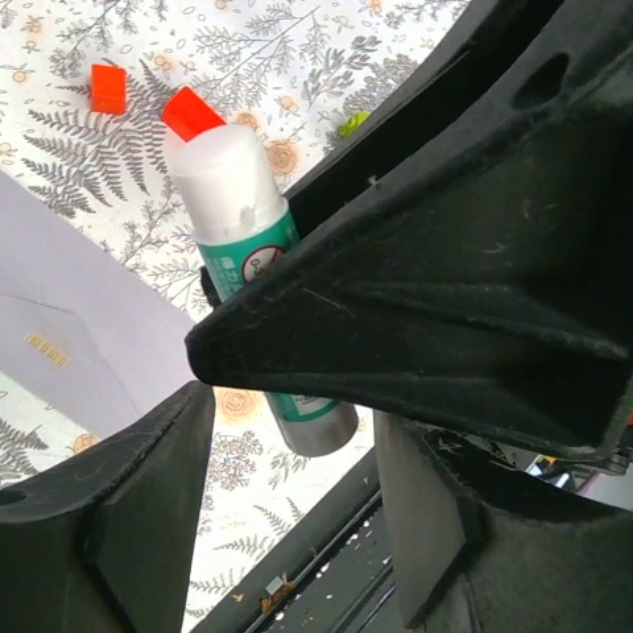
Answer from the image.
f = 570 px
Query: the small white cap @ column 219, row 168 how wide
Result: approx. 16 millimeters
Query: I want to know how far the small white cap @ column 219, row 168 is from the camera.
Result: approx. 96 millimeters
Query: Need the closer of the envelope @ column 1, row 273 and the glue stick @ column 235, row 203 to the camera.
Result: the glue stick
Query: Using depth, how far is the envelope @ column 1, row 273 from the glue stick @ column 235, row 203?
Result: approx. 354 millimeters
